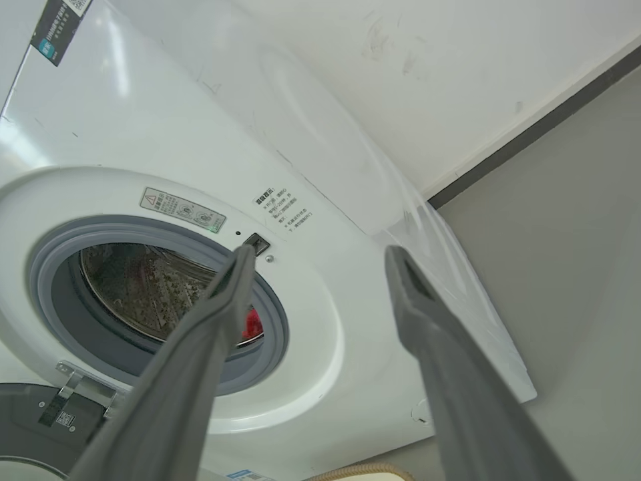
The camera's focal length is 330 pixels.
hey which is further back, point 418,453 or point 573,360
a: point 573,360
b: point 418,453
b
Does point 31,386 appear closer to the camera than point 468,21 in this picture?
a: No
b: Yes
b
How far back from the lens is point 318,187?
a: 707 mm
b: 1083 mm
c: 461 mm
d: 301 mm
d
